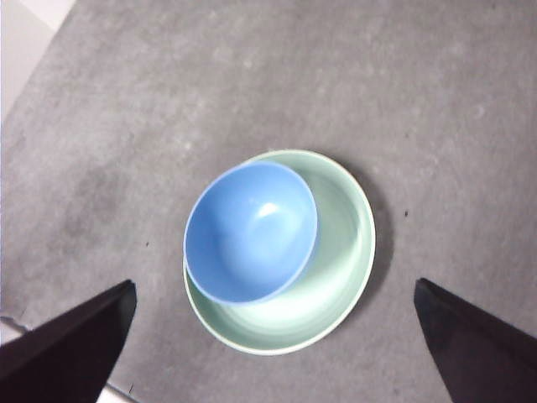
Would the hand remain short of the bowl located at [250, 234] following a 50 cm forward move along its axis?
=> no
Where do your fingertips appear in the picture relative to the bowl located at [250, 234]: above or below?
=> below
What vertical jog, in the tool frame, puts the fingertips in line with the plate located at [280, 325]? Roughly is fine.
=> 16 cm down
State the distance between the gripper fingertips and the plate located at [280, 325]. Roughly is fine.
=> about 25 cm
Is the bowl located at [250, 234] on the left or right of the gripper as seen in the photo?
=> left
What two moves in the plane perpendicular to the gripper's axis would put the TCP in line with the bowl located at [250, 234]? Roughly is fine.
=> 3 cm left / 10 cm down
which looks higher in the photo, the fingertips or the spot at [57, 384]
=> the fingertips
